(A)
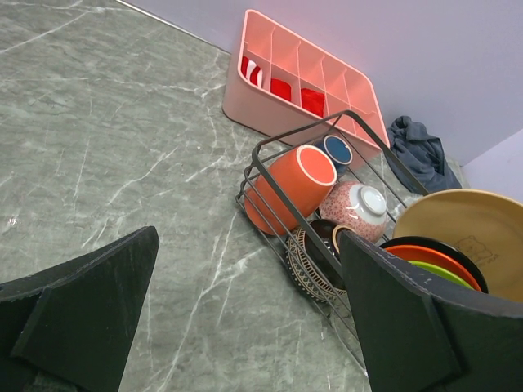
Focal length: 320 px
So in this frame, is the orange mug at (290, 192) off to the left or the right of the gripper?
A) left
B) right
B
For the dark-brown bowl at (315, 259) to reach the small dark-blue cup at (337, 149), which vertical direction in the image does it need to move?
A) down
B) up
B
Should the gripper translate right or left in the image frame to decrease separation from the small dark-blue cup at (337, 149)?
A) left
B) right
B
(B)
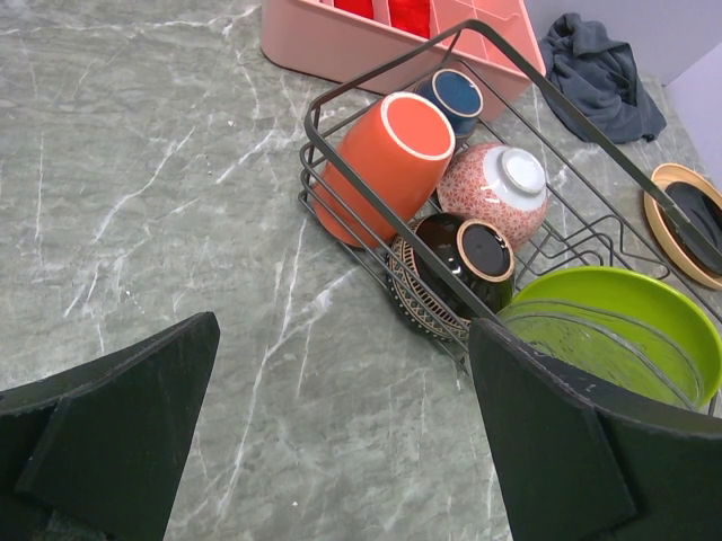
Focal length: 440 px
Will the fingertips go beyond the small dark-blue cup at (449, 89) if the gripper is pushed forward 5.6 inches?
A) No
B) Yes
A
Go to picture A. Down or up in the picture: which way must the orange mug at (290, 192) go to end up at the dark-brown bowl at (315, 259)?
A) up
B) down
B
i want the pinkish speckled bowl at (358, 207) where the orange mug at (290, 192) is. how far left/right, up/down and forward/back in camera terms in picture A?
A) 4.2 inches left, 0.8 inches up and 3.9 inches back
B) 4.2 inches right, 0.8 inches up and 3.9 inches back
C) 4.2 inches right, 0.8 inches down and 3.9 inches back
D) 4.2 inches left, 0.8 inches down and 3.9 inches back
A
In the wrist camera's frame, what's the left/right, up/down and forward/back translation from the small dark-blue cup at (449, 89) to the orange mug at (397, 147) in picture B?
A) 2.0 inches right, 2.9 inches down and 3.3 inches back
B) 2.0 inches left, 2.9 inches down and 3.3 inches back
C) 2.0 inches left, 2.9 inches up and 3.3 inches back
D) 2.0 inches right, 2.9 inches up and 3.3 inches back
B
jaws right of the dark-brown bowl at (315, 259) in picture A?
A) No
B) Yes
A
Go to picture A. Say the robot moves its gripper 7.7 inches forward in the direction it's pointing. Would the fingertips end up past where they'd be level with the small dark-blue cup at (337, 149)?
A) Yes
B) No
B
